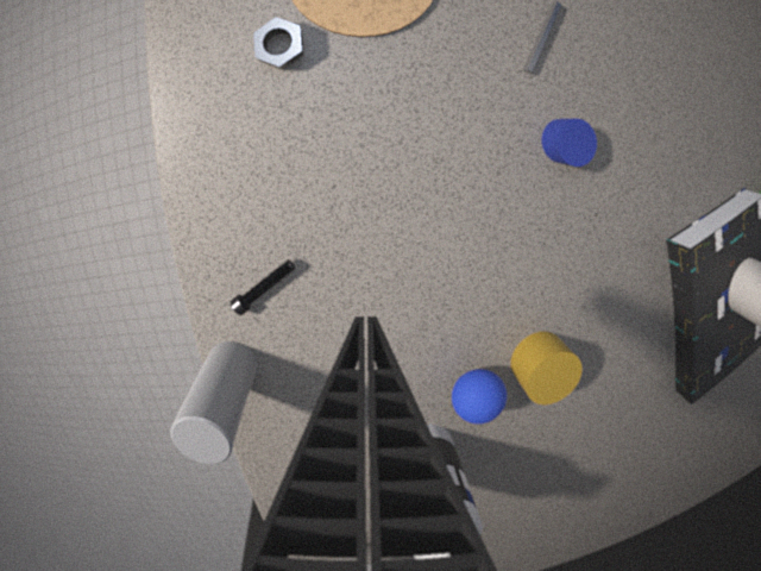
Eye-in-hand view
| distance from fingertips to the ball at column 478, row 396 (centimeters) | 15.4 |
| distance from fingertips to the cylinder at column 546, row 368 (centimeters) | 17.7 |
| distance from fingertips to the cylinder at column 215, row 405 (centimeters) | 11.9 |
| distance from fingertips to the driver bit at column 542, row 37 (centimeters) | 21.1 |
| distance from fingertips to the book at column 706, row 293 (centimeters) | 30.4 |
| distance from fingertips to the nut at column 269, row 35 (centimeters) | 17.6 |
